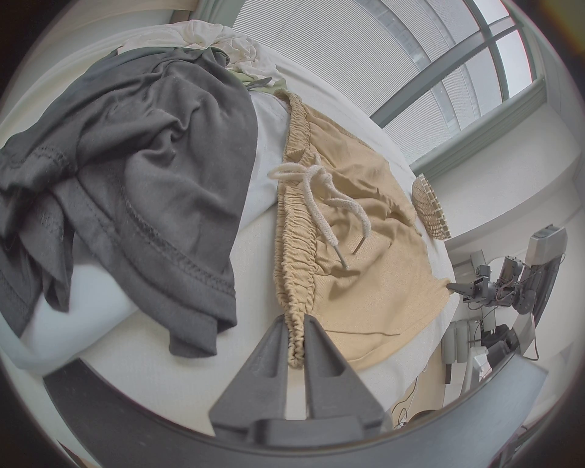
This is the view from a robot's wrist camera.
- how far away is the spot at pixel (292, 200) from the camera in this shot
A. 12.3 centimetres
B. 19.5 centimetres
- A
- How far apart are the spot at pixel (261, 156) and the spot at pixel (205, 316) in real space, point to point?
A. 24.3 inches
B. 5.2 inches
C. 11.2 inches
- B
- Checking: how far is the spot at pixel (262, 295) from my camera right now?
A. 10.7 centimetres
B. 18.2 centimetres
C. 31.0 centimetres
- A
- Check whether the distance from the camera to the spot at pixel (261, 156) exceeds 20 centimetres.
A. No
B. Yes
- A
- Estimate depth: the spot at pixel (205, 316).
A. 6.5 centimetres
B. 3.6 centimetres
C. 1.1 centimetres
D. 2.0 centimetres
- A
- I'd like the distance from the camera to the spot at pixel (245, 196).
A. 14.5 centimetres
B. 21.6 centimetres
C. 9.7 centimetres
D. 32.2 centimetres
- C
